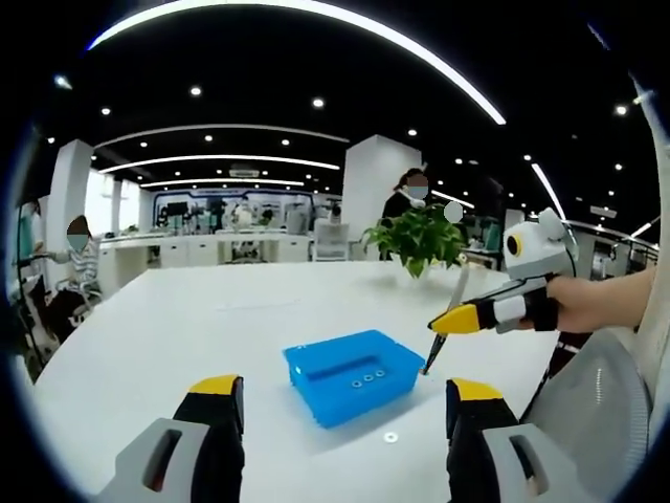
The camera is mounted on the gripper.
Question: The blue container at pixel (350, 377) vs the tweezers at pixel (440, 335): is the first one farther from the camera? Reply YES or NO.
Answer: YES.

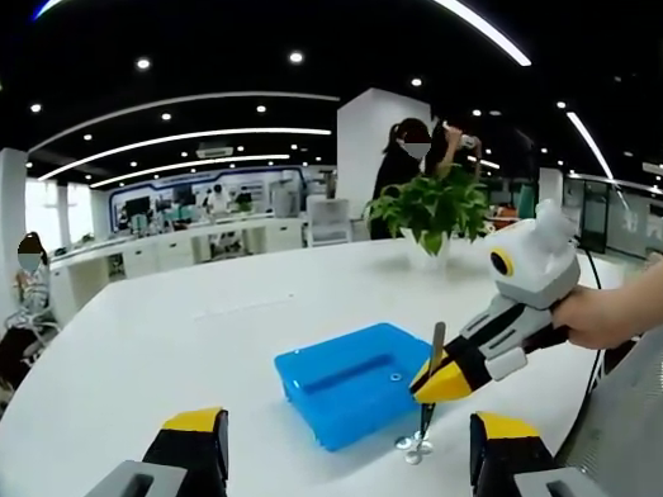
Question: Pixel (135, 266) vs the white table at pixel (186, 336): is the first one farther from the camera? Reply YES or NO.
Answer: YES.

